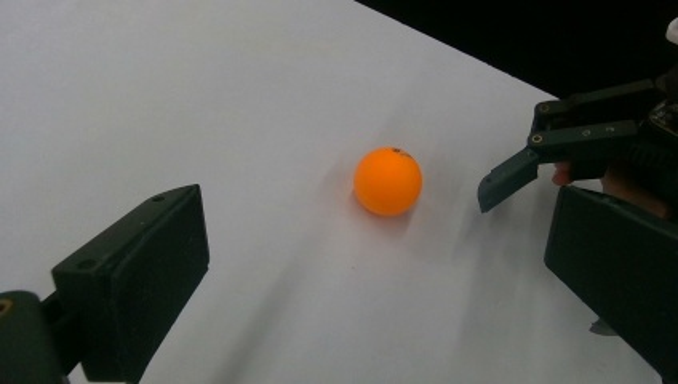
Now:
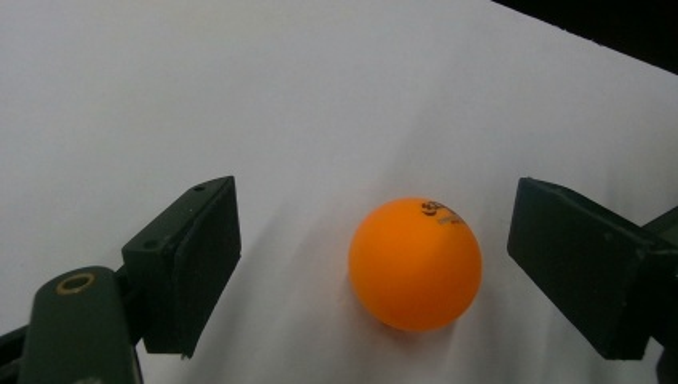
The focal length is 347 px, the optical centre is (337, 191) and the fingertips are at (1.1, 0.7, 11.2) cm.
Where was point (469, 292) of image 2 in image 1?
[416, 189]
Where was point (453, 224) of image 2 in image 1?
[407, 158]
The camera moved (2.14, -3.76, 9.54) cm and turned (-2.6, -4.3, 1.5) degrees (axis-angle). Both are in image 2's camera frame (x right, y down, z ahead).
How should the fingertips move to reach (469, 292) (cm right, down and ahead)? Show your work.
Same point in image 1: (416, 189)
Lens distortion: small
With the camera's turn undone = (416, 189) rotated by (2.6, 4.3, -1.5) degrees = (444, 171)
Disparity in y = 171 - 292 = -121 px
Pixels from centre = 171 - 191 = -20 px
Depth = (focal length * move down - pixels from centre * move ahead) / disparity = (347 * (-3.76) - (-20) * 9.54) / (-121) = (-1304.72 - (-190.8)) / (-121) = -1113.92 / (-121) = 9.2 cm
Right of the camera = (x - centre x) * depth / focal length = (469 - 337) * 9.2 / 347 = 3.5 cm
Down from the camera = (y - centre y) * depth / focal length = (292 - 191) * 9.2 / 347 = 2.7 cm
Offset = (right, down, depth) - fingertips = (3.5, 2.7, 9.2) - (1.1, 0.7, 11.2) = (2.4, 2.0, -2.0) cm
Between the fingers? maybe
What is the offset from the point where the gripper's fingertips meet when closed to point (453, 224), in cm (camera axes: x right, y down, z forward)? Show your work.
Same point in image 1: (407, 158)
Lens distortion: small
With the camera's turn undone = (407, 158) rotated by (2.6, 4.3, -1.5) degrees = (434, 139)
Disparity in y = 139 - 224 = -85 px
Pixels from centre = 139 - 191 = -52 px
Depth = (focal length * move down - pixels from centre * move ahead) / disparity = (347 * (-3.76) - (-52) * 9.54) / (-85) = (-1304.72 - (-496.08)) / (-85) = -808.64 / (-85) = 9.5 cm
Right of the camera = (x - centre x) * depth / focal length = (453 - 337) * 9.5 / 347 = 3.2 cm
Down from the camera = (y - centre y) * depth / focal length = (224 - 191) * 9.5 / 347 = 0.9 cm
Offset = (right, down, depth) - fingertips = (3.2, 0.9, 9.5) - (1.1, 0.7, 11.2) = (2.1, 0.2, -1.7) cm
Between the fingers? maybe
